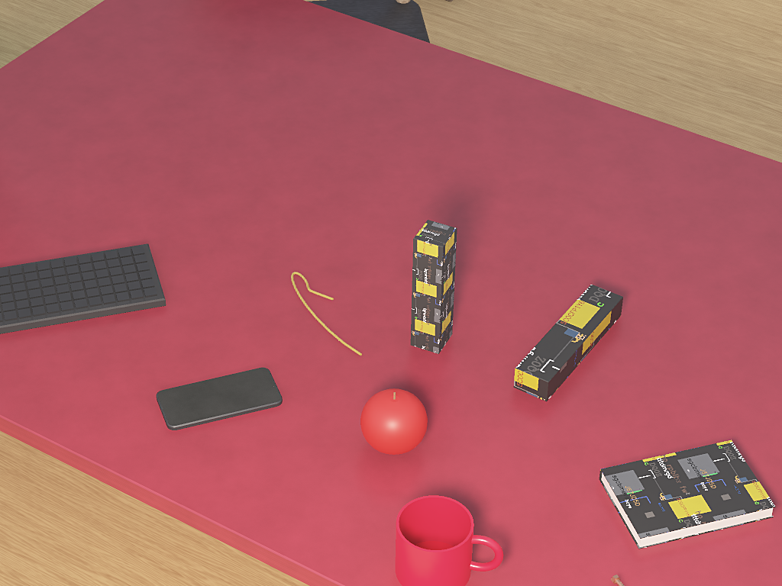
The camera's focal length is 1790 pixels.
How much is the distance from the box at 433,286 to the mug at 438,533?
That's roughly 0.36 metres.
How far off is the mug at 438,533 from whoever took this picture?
2.10 metres, roughly.
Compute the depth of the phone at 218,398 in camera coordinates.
Around 2.29 metres.
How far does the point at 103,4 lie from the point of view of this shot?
Close to 3.07 metres.
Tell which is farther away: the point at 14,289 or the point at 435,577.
The point at 14,289 sits farther back.
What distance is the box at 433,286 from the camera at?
Its depth is about 2.31 metres.
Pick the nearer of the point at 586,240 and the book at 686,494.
Closer: the book at 686,494
